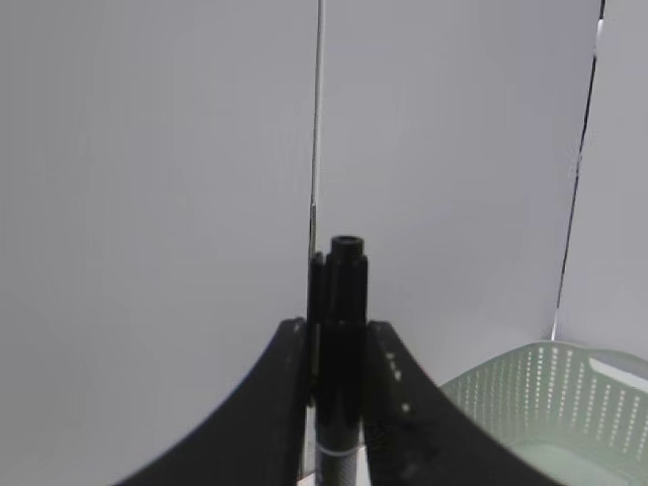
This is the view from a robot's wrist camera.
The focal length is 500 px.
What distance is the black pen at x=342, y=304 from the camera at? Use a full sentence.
From the viewpoint of this photo, the black pen at x=342, y=304 is 10.4 centimeters away.
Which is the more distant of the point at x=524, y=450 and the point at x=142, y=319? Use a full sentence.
Measured from the camera, the farther of the point at x=524, y=450 and the point at x=142, y=319 is the point at x=524, y=450.
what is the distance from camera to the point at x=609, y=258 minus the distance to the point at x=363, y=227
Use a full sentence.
Subtracting the depth of the point at x=363, y=227 from that of the point at x=609, y=258 gives 19.2 centimeters.
